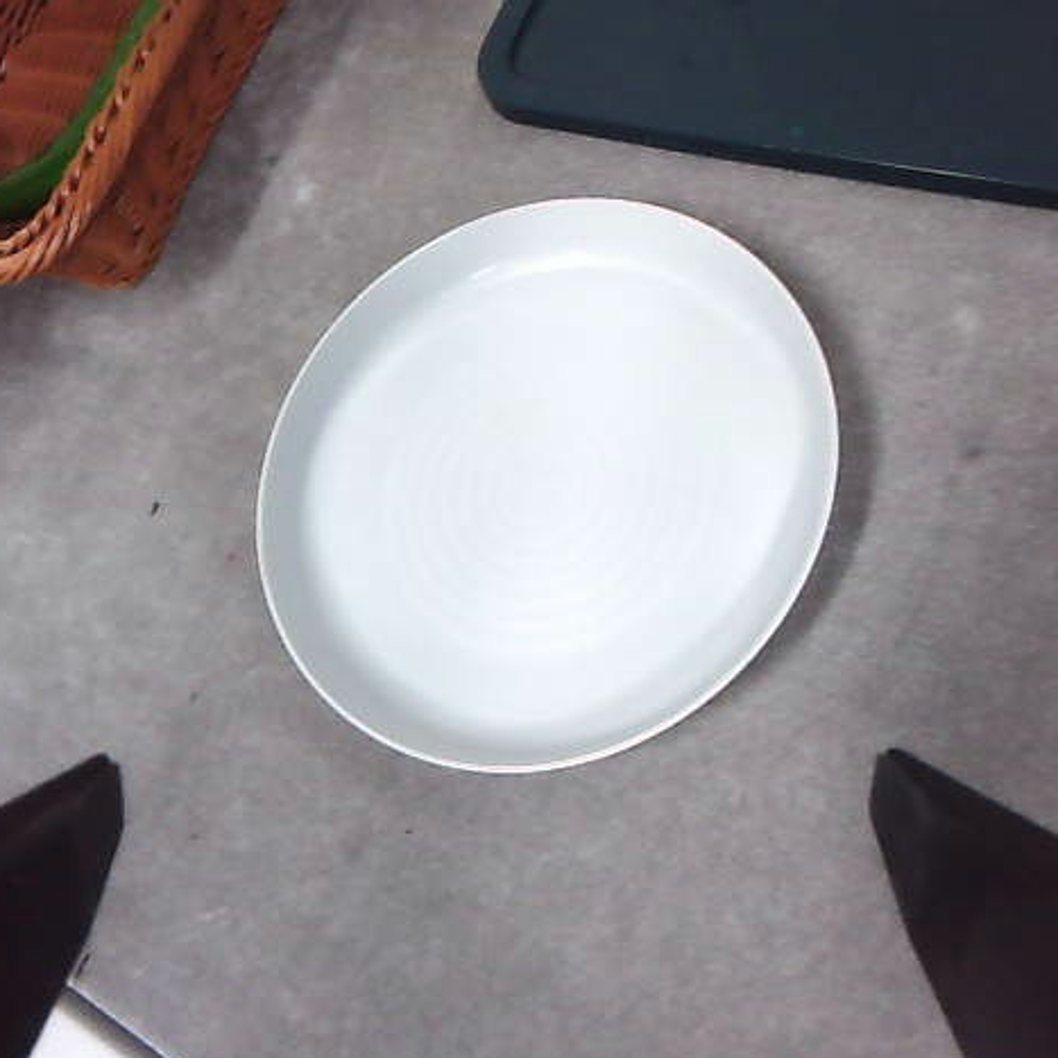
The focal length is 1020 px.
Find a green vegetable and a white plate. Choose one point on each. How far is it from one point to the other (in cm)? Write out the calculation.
Green vegetable: at (37, 173), depth ~ 40.6 cm
White plate: at (547, 474), depth ~ 32.7 cm
Gap in the image plane ~ 23.3 cm
Depth gap = 40.6 - 32.7 = 7.9 cm
Straight-line distance = sqrt(gap in the image plane**2 + depth gap**2) = sqrt(23.3**2 + 7.9**2) = 24.6 cm
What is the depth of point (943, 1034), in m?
0.245
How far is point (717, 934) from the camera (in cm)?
27.0
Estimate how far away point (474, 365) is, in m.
0.350
